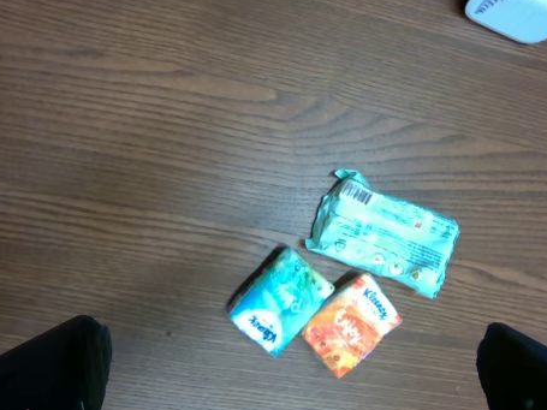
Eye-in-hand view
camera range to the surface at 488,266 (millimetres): 365
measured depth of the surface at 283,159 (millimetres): 341
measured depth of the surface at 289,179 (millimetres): 341
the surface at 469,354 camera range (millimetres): 361
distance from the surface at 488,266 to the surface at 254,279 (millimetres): 225
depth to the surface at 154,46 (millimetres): 329
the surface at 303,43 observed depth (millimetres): 346
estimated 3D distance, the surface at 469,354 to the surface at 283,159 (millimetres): 254
